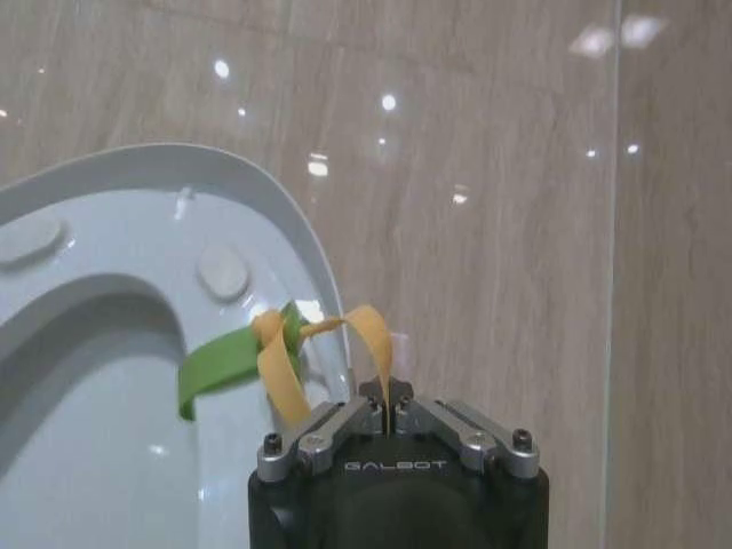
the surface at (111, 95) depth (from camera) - 20.1 inches
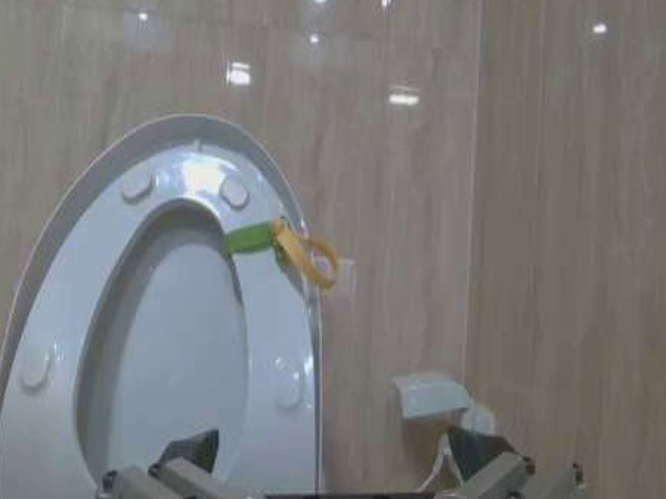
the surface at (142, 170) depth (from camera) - 25.0 inches
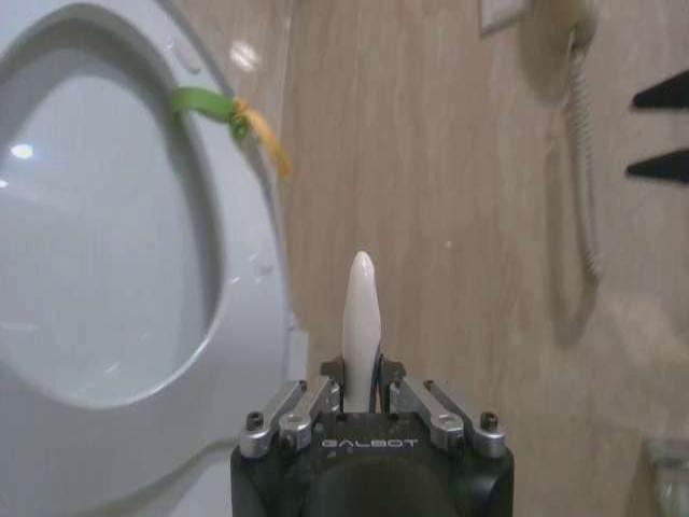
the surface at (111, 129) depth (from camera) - 14.7 inches
